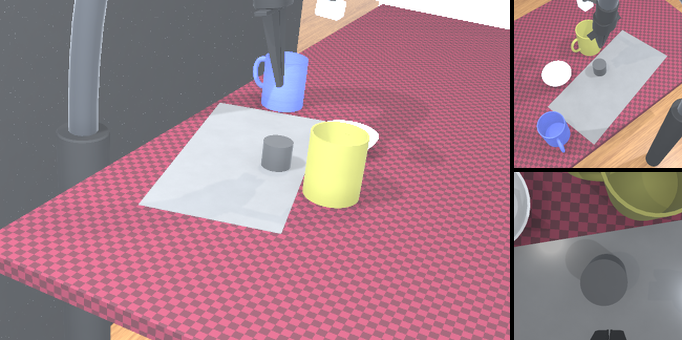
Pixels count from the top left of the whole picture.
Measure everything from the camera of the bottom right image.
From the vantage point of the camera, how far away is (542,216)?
10.72 inches

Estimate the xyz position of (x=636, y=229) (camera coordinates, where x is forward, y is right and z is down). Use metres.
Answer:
(0.263, 0.048, -0.033)

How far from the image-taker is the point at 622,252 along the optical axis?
0.27 meters

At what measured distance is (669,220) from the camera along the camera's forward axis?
0.846ft

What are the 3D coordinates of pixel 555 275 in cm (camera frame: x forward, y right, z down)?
(28.1, -5.3, 2.4)

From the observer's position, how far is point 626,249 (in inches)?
10.54

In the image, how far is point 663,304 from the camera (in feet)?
0.90

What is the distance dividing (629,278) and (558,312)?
0.10m

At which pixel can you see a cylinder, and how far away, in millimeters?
[604,280], 230 millimeters

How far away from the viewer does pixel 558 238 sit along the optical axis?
0.27 m

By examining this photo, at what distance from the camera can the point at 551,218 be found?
0.27 meters

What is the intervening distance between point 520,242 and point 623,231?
0.13 meters

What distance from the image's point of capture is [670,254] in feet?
0.86
